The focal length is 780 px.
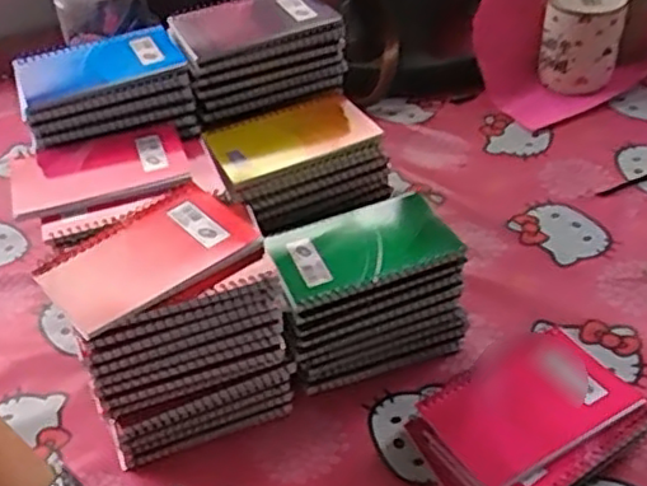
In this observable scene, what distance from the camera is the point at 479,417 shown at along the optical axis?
0.548 m

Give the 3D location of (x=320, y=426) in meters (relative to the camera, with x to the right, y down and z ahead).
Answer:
(-0.002, 0.137, 0.573)

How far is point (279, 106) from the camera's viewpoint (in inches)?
27.08

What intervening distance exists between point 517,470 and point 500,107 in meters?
0.480

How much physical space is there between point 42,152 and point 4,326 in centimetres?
16.5

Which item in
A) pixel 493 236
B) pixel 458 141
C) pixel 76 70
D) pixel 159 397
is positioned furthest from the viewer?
pixel 458 141

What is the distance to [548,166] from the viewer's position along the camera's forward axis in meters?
0.797

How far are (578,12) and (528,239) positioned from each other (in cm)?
28.3

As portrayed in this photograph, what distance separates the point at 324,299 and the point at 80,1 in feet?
1.700

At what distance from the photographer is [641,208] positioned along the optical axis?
739mm

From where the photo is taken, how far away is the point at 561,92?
89.4 cm

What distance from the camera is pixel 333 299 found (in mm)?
544

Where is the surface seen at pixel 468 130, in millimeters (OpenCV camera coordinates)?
(155, -121, 864)

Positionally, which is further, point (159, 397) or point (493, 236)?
point (493, 236)

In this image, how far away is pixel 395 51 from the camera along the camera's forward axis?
90.9cm

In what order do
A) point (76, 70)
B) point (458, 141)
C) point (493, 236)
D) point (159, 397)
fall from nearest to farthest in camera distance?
point (159, 397) → point (76, 70) → point (493, 236) → point (458, 141)

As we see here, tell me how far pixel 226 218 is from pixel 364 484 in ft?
0.682

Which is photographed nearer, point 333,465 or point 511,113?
point 333,465

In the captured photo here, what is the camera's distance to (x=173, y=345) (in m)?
0.494

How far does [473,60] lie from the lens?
0.901m

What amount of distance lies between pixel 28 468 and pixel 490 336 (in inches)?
14.79

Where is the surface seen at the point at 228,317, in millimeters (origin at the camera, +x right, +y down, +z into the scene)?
(-62, 48, 497)

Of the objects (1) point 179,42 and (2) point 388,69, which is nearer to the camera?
(1) point 179,42
